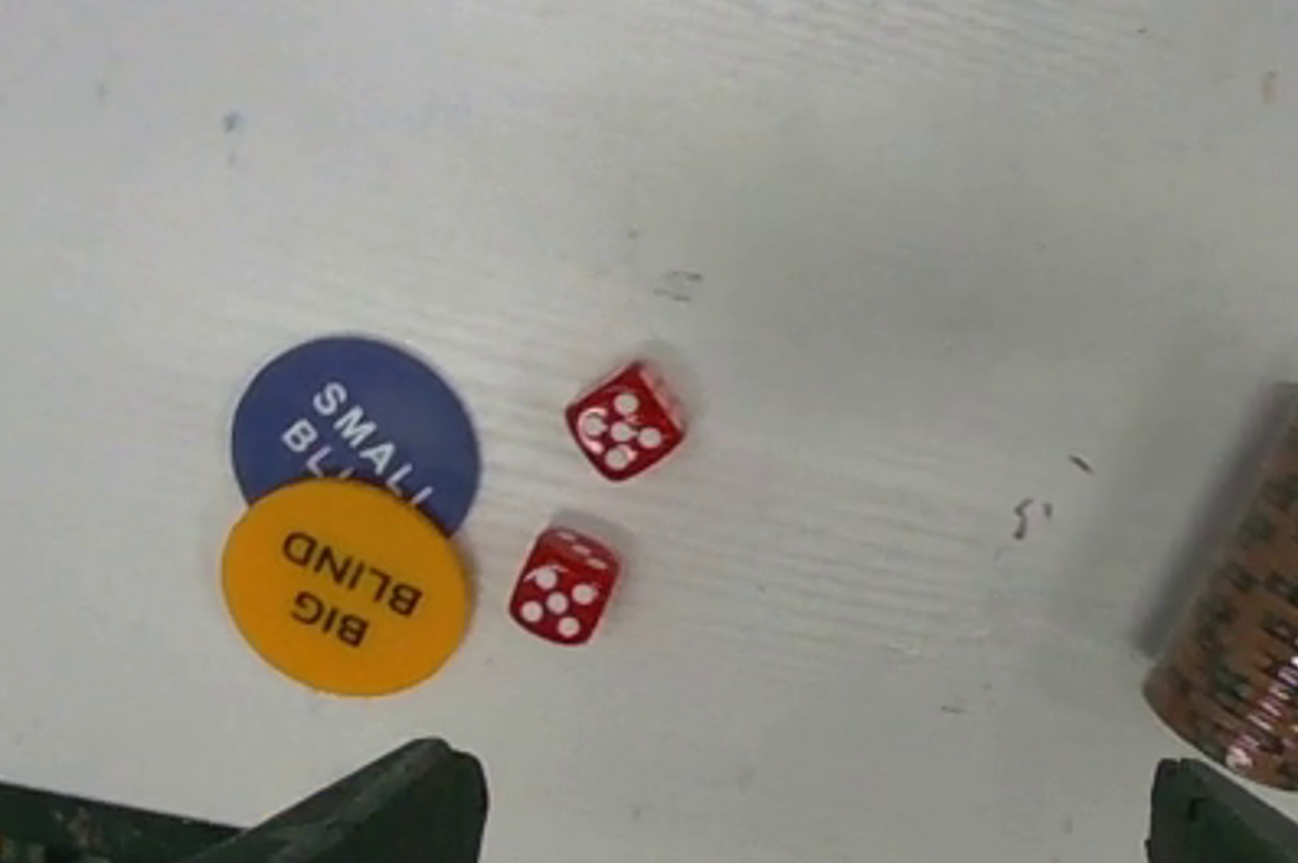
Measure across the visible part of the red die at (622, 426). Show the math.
Real size: about 2.1 cm
Opposite edges: (582, 453), (672, 393)
Size in the image = sqrt((672 - 582)^2 + (453 - 393)^2) = 108 px
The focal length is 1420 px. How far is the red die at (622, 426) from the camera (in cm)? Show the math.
Depth = focal length * real size / size in the image = 1420 * 2.1 / 108 = 27.6 cm
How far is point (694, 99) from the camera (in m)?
0.26
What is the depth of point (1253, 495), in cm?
26.9
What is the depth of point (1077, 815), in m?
0.32
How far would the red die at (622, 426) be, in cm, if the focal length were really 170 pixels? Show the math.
Depth = focal length * real size / size in the image = 170 * 2.1 / 108 = 3.3 cm
